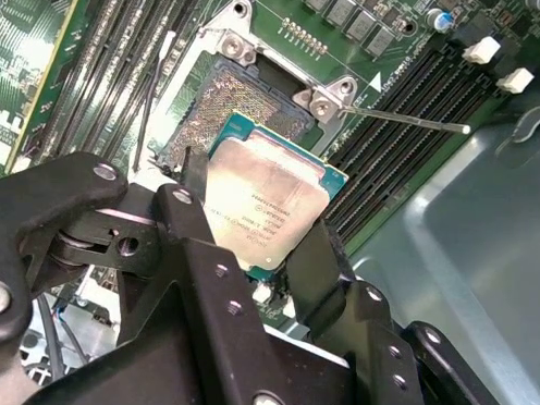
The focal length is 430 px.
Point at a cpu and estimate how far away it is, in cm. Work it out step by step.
Pixel: (270, 209)
Edge pixels: (206, 168), (307, 230)
Size in pixels = sqrt((307 - 206)^2 + (230 - 168)^2) = 119 px
Real size: about 4.1 cm
Distance from the camera = focal length * real size / size in pixels = 430 * 4.1 / 119 = 14.8 cm
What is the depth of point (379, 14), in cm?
17.1
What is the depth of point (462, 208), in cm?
19.0
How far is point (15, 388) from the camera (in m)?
0.063
